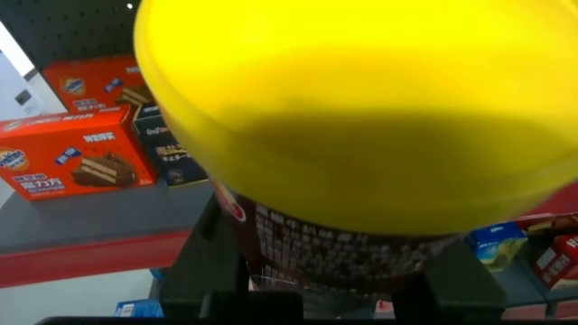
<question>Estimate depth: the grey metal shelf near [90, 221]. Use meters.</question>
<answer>Estimated at 0.36 metres.</answer>
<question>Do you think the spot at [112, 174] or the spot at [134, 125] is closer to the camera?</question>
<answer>The spot at [134, 125] is nearer the lens.</answer>
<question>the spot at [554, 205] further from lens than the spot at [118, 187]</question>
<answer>No</answer>
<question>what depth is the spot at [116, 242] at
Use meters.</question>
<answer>The spot at [116, 242] sits about 0.34 metres away.</answer>
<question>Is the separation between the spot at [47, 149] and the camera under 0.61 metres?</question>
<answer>Yes</answer>
